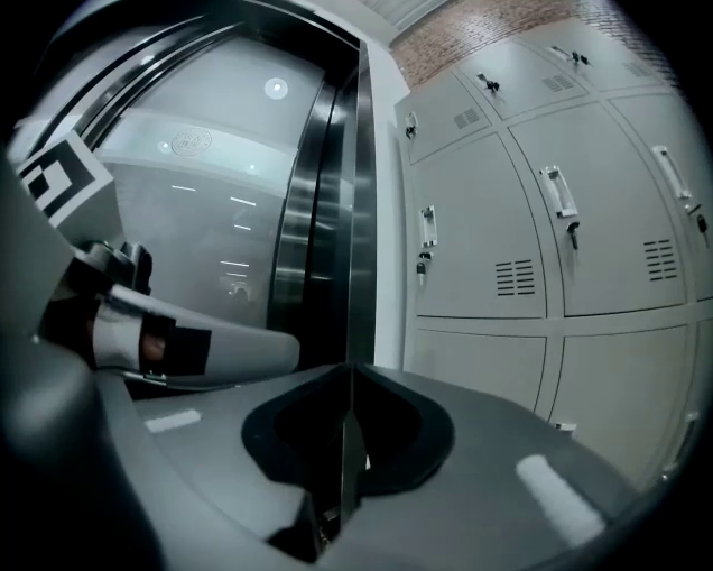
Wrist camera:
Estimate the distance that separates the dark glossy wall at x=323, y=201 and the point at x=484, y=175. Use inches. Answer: Roughly 16.8in in a straight line.
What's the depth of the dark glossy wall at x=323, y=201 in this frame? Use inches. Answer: Somewhere near 18.6in.
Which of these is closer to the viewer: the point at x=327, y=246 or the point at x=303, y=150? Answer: The closer one is the point at x=327, y=246.
